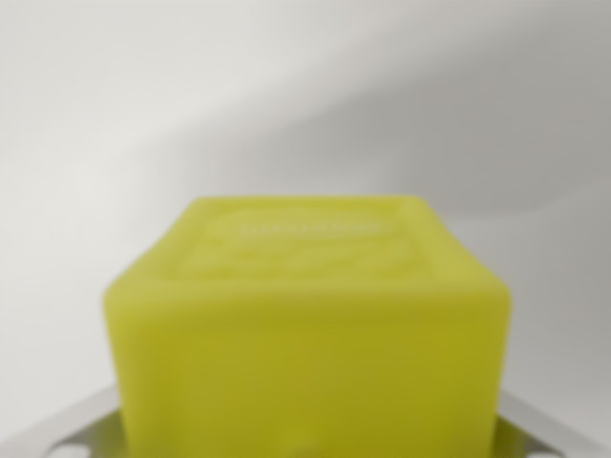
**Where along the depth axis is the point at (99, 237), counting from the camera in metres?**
0.204 metres

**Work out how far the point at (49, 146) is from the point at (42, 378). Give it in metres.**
0.108 metres

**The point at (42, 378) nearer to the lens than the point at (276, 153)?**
no

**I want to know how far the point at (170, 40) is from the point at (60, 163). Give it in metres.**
0.067 metres

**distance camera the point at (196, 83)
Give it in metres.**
0.185 metres

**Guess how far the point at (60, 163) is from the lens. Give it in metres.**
0.195 metres

